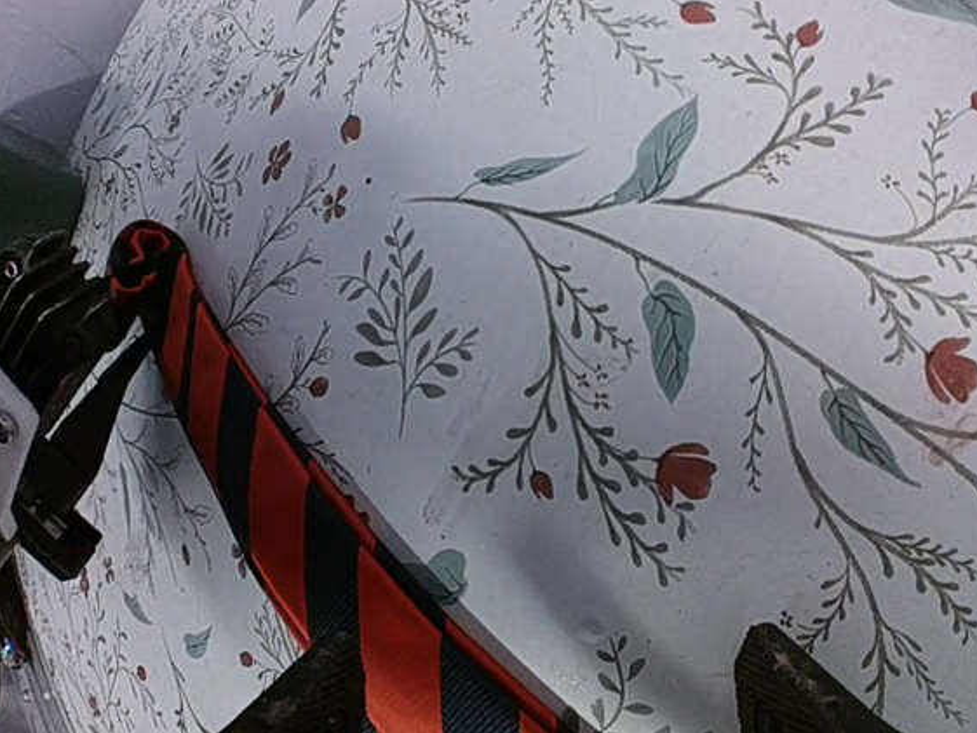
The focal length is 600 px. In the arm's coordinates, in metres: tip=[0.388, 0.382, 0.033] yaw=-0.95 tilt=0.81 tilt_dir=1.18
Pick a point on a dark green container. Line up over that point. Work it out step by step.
Dark green container: pixel (35, 185)
Where the gripper would land: (597, 633)
Offset right in the picture ≈ -0.368 m
Offset up in the picture ≈ 0.210 m
Picture right, in the arm's axes = (cos(yaw), sin(yaw)) = (cos(-0.95), sin(-0.95)) = (0.582, -0.813)
Picture up, in the arm's axes = (-sin(yaw), cos(yaw)) = (0.813, 0.582)
Move = offset right × picture right + offset up × picture up = -0.368 × (0.582, -0.813) + 0.210 × (0.813, 0.582) = (-0.043, 0.421) m
Target = tip + move = (0.388, 0.382) + (-0.043, 0.421) = (0.345, 0.803) m
Length of the move = √((-0.043)² + 0.421²) = 0.423 m
Lined up to begin with (within 0.02 m)? 0.423 ≥ 0.02, so no
